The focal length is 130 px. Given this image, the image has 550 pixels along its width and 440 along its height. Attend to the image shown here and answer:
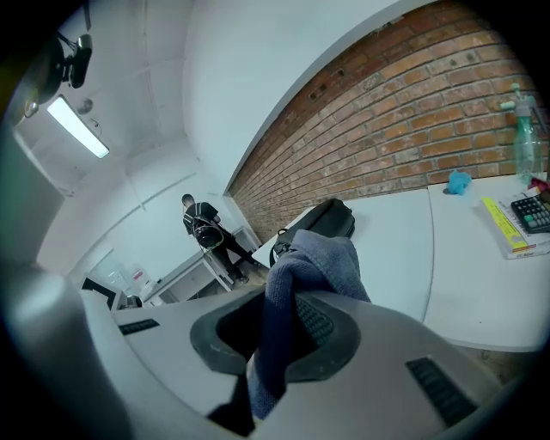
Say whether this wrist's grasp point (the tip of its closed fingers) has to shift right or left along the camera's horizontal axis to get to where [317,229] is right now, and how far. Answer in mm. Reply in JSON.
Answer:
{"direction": "right", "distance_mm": 136}

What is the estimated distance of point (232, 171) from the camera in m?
1.472

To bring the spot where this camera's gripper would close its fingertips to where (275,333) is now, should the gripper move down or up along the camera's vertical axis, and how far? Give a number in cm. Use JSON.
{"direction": "down", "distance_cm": 3.5}

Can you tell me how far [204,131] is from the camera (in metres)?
1.443

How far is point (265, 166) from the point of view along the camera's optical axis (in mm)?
1203

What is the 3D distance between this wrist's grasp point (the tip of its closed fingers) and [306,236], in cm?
5.2

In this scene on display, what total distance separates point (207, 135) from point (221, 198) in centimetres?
133.8

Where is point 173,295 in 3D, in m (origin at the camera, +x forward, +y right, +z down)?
(2.001, -2.121, 1.526)

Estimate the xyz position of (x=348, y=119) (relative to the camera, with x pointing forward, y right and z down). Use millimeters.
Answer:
(486, 345, -492)

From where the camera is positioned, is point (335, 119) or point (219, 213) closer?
point (335, 119)

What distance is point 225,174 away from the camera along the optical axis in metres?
1.725

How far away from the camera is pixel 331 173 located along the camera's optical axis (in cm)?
74.2

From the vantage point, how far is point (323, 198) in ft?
2.941

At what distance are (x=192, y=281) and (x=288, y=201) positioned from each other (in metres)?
2.513

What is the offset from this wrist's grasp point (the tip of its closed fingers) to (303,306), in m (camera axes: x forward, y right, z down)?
(-0.029, 0.025, 0.005)

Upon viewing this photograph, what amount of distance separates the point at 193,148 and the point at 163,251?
218.6cm

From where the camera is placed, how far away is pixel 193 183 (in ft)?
7.689

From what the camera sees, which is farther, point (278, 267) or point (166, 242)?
point (166, 242)

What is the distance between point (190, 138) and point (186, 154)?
343mm

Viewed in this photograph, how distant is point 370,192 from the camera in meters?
0.614

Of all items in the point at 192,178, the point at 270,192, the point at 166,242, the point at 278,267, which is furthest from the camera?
the point at 192,178

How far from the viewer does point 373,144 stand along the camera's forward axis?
473 millimetres

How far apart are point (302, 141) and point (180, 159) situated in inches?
108.41

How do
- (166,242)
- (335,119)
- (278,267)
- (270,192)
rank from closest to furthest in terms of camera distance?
1. (278,267)
2. (335,119)
3. (270,192)
4. (166,242)

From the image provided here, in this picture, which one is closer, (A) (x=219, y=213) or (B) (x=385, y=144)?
(B) (x=385, y=144)

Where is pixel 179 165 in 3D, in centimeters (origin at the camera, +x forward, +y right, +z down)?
(220.9, -204.8, -115.2)

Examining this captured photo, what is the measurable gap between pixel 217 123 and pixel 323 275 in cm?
158.5
